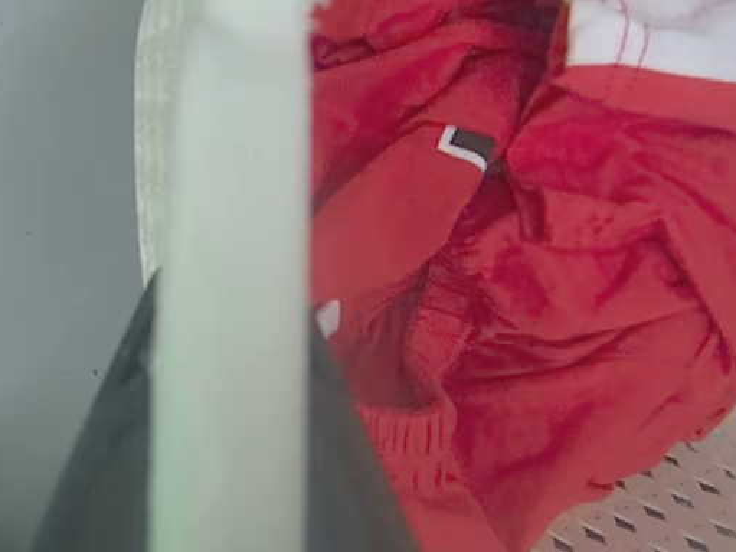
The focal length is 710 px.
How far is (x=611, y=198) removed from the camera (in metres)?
0.218

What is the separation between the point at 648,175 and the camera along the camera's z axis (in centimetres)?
21.9

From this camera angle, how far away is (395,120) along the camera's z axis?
0.727ft

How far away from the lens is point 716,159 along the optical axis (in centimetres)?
22.2

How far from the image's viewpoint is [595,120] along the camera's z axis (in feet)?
0.698

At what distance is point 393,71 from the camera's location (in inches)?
8.71

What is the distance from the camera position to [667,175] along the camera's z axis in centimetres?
22.0
